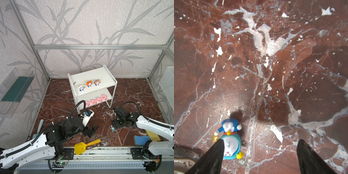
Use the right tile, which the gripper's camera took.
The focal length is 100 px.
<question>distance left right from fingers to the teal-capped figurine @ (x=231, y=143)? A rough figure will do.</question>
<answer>The off-center distance of the teal-capped figurine @ (x=231, y=143) from the gripper centerline is 0.03 m left.</answer>
